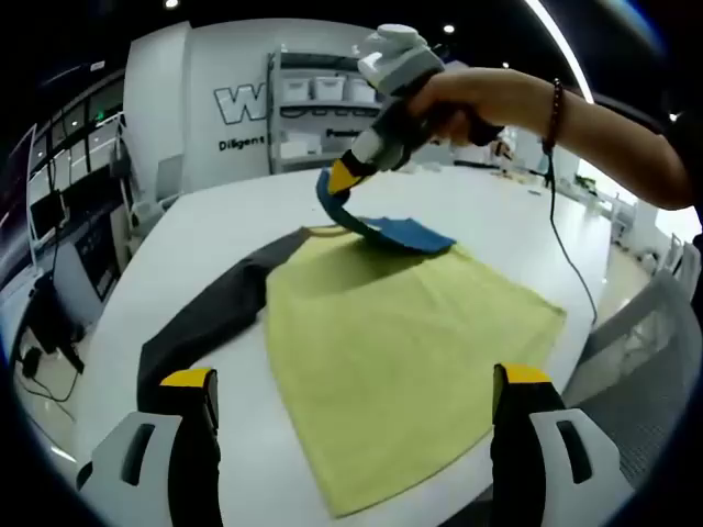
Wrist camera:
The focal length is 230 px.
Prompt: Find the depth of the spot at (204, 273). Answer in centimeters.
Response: 32.3

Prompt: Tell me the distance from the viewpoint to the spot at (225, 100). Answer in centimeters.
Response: 175.9

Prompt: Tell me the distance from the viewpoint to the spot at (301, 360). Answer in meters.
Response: 0.207

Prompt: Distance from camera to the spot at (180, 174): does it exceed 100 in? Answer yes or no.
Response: no

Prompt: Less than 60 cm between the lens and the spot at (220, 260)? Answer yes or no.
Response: yes

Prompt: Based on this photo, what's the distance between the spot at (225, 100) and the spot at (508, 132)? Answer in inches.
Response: 181.5

